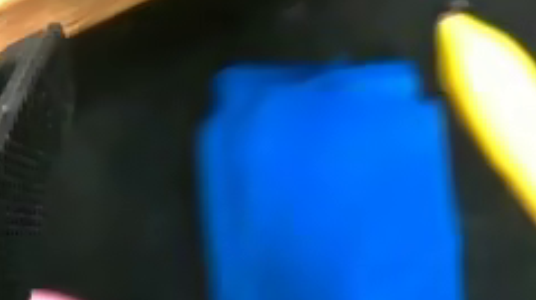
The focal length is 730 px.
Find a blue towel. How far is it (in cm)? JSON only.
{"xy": [333, 249], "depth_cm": 25.2}
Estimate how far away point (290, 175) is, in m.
0.25
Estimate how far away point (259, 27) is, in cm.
30.4
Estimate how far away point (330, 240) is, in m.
0.25
